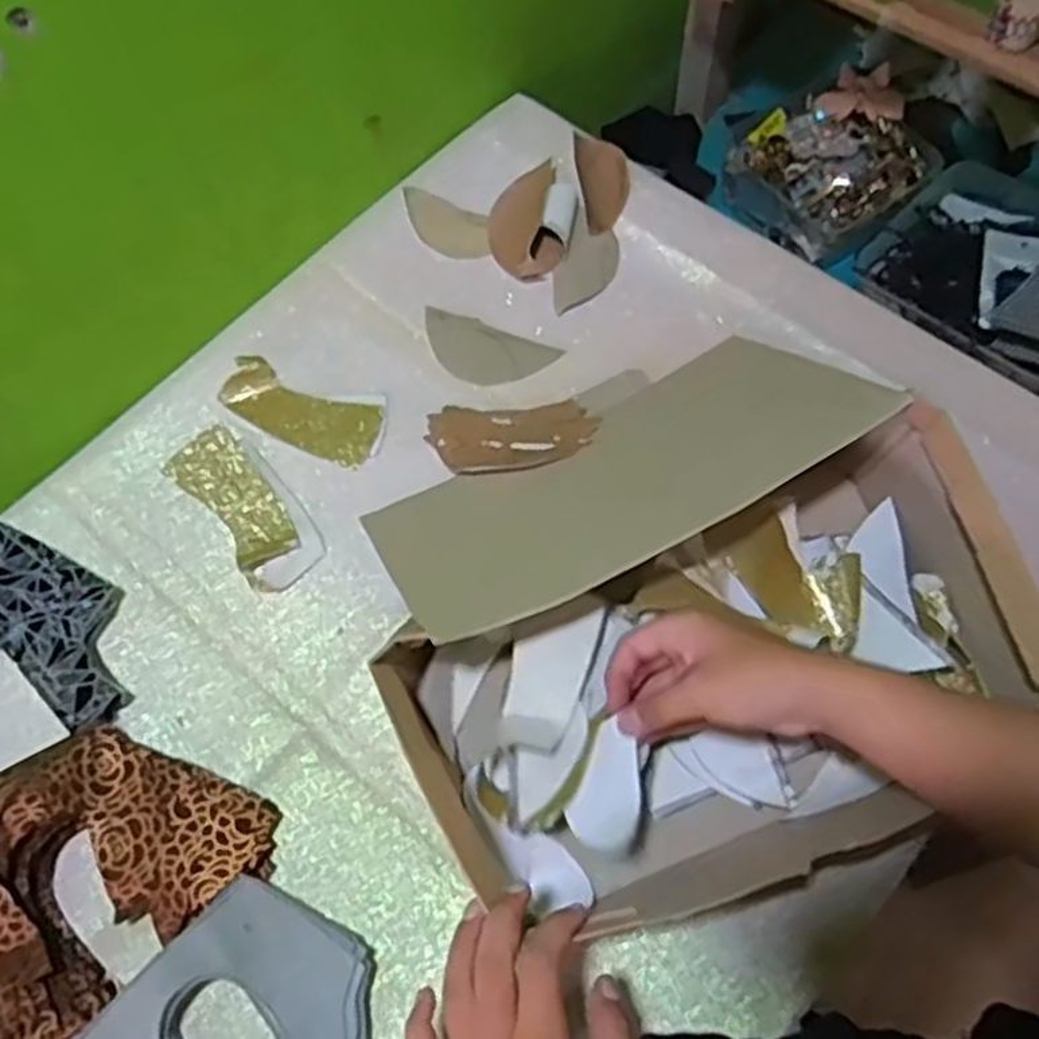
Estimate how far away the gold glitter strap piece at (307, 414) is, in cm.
66.7
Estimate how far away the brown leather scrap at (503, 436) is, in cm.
65.0
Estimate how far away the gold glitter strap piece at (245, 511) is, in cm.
63.8
